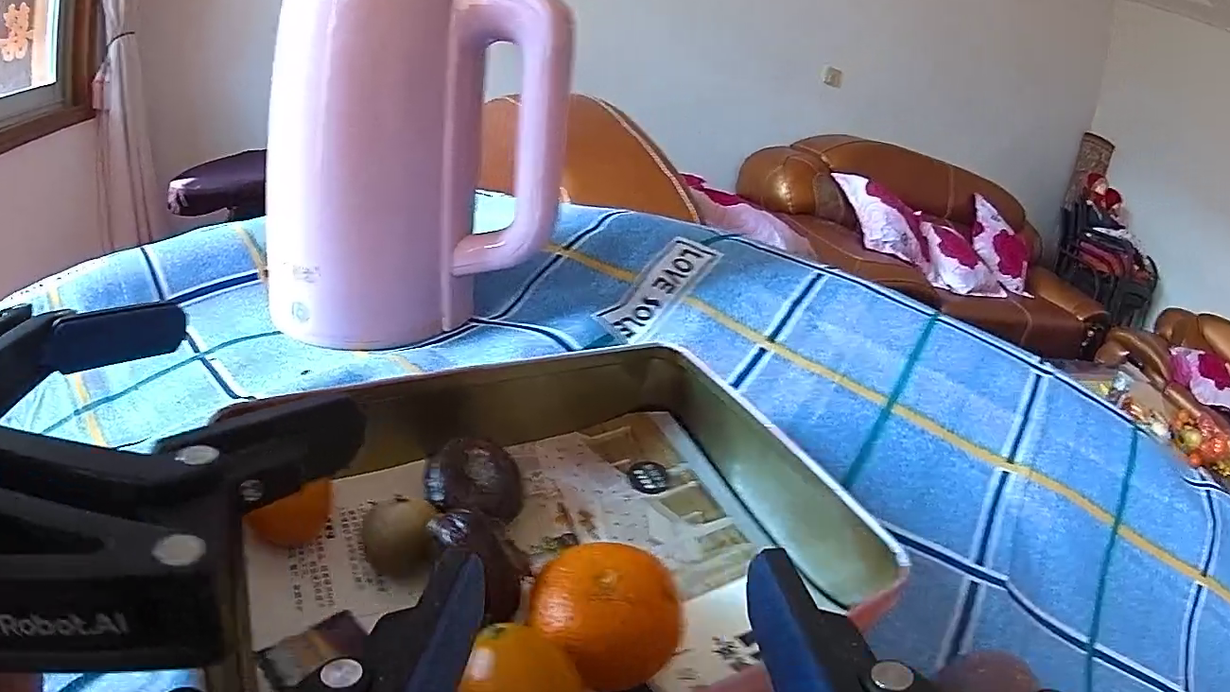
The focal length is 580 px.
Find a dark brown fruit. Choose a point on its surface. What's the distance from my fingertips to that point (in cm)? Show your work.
Where the fingertips would meet: at (617, 569), depth ~ 12.9 cm
Dark brown fruit: at (471, 473), depth ~ 19.7 cm
Forward = object depth - fingertip depth = 19.7 - 12.9 = 6.8 cm
Right of the fingertips ~ -5.0 cm
Down from the fingertips ~ -1.4 cm
Straight-line distance = sqrt(forward**2 + right**2 + down**2) = sqrt(6.8**2 + (-5.0)**2 + (-1.4)**2) = 8.6 cm
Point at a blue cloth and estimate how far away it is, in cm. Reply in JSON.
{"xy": [1065, 544], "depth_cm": 22.2}
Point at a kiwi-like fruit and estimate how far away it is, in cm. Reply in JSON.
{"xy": [397, 544], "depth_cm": 17.1}
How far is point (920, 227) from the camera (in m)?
2.062
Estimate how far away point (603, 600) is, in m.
0.150
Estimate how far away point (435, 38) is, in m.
0.238
